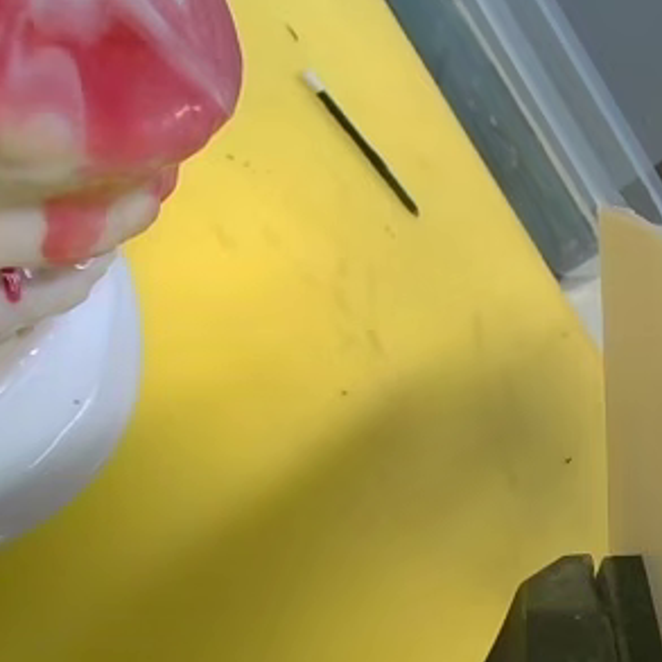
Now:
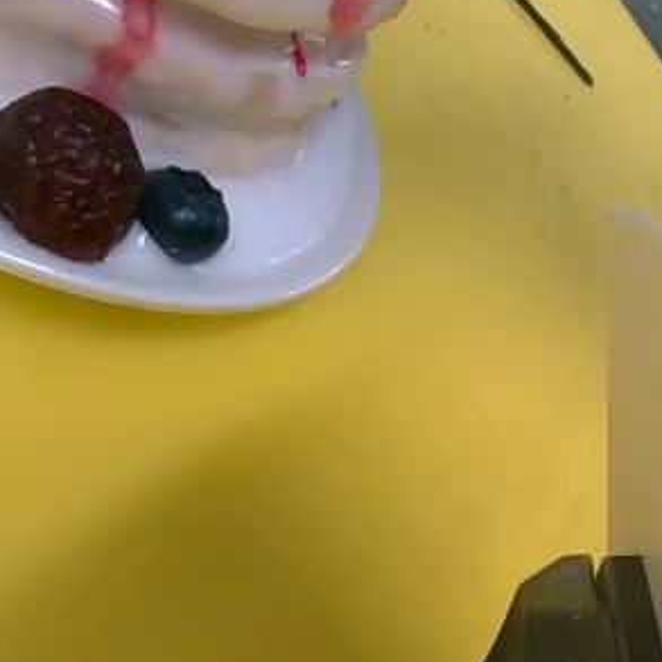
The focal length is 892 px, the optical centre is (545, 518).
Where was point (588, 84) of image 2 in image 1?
[413, 213]
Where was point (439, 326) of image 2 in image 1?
[206, 525]
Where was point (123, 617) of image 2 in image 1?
out of view
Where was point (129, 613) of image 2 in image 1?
out of view
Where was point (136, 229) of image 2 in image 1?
out of view
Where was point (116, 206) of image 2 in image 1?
out of view
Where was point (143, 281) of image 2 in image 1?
out of view
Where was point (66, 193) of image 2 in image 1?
out of view
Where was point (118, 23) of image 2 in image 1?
out of view
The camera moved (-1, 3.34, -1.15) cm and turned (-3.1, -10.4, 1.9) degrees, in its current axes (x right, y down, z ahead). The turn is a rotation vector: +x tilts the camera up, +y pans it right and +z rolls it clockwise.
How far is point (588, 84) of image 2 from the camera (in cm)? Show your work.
In image 1: (413, 213)
Lens distortion: small
Without the rotation = (413, 213) rotated by (3.1, 10.4, -1.9) degrees = (564, 164)
Parallax in y = 164 - 84 = 80 px
Pixels from centre = 164 - 518 = -354 px
Depth = (focal length * move down - pixels from centre * move ahead) / parallax = (892 * 3.34 - (-354) * (-1.15)) / 80 = (2979.28 - 407.1) / 80 = 2572.18 / 80 = 32.2 cm
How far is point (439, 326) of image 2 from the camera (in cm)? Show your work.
In image 1: (206, 525)
Lens distortion: small
Without the rotation = (206, 525) rotated by (3.1, 10.4, -1.9) degrees = (381, 486)
Parallax in y = 486 - 326 = 160 px
Pixels from centre = 486 - 518 = -32 px
Depth = (focal length * move down - pixels from centre * move ahead) / parallax = (892 * 3.34 - (-32) * (-1.15)) / 160 = (2979.28 - 36.8) / 160 = 2942.48 / 160 = 18.4 cm
